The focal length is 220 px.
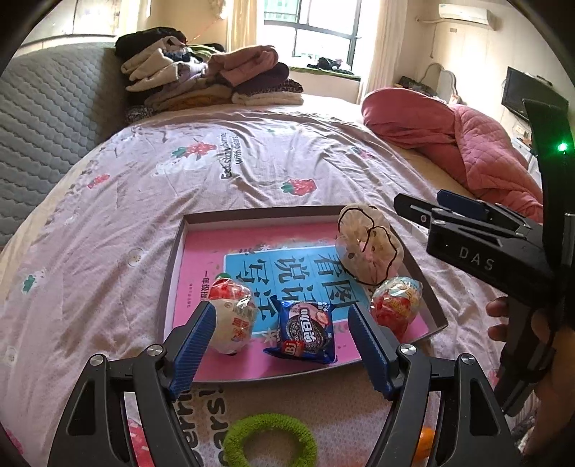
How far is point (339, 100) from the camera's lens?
51.47 inches

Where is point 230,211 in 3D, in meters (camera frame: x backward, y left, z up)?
(-0.307, 0.076, 0.050)

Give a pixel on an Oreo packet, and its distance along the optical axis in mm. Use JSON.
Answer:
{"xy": [305, 332], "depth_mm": 189}

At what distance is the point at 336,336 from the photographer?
0.701 ft

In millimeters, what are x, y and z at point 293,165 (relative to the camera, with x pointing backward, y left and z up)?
(-470, -20, 181)

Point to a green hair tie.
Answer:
(269,438)

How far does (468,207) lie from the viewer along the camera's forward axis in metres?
0.15

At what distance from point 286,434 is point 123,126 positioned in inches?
51.40

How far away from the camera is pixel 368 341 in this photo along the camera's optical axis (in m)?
0.09

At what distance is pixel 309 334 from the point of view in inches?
7.42

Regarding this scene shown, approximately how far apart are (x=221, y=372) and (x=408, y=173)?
579 millimetres

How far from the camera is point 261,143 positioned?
21.06 inches

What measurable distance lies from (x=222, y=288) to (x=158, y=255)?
14.4 cm

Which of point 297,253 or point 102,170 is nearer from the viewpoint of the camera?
point 297,253

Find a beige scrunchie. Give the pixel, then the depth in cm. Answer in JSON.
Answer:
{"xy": [370, 248], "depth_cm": 26.5}

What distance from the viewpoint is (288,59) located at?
2.16 meters

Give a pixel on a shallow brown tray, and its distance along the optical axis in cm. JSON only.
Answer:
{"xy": [251, 212], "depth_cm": 31.4}

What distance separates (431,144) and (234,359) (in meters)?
0.87

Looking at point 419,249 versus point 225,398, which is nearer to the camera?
point 225,398

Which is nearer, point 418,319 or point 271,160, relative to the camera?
point 418,319

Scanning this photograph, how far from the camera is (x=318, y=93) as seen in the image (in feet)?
7.53
